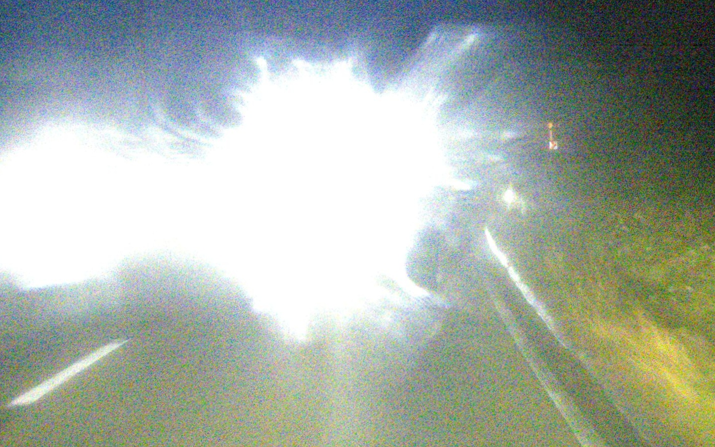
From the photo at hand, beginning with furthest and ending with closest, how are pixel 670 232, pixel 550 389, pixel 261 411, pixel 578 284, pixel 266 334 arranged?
1. pixel 670 232
2. pixel 578 284
3. pixel 266 334
4. pixel 550 389
5. pixel 261 411

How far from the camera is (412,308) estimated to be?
18.7 metres

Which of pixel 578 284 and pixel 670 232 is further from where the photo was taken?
pixel 670 232

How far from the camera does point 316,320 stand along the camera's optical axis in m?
17.1

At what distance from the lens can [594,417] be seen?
423 inches

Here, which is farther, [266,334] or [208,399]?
[266,334]

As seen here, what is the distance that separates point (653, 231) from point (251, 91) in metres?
40.9

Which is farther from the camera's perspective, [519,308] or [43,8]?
[43,8]

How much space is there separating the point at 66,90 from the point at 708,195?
1727 centimetres

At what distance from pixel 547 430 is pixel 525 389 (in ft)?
5.90

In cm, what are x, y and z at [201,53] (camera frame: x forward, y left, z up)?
(3392, 305, 331)

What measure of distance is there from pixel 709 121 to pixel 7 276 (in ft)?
49.2

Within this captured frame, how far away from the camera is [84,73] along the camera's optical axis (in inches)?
1323

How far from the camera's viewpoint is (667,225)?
2141cm

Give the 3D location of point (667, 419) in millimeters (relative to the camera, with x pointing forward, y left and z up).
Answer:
(9920, -1767, -1112)

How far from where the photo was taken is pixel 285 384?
12172 mm

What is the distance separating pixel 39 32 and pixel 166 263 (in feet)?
16.6

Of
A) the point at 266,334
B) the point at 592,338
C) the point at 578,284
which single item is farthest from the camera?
the point at 578,284

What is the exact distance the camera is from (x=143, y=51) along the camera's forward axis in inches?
1330

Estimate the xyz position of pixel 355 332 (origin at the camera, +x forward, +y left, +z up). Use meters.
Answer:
(15.58, 0.02, -0.96)

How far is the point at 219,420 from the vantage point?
414 inches

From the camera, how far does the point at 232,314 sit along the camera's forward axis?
17313mm

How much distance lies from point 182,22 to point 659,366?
24.1 meters
